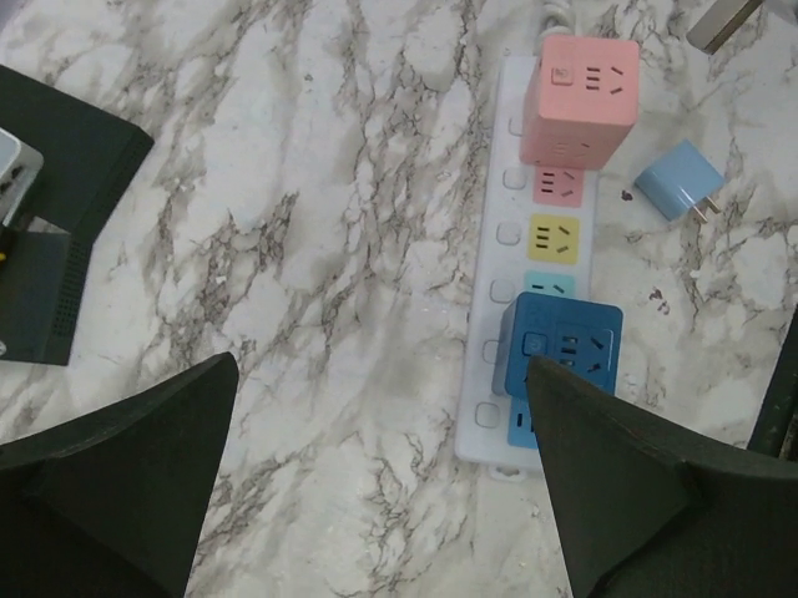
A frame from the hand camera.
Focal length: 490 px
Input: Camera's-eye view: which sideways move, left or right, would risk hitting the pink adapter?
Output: right
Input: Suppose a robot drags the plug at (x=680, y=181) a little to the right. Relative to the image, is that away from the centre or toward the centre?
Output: away from the centre
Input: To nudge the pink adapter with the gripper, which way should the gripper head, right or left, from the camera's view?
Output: right
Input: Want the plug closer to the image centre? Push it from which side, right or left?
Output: right
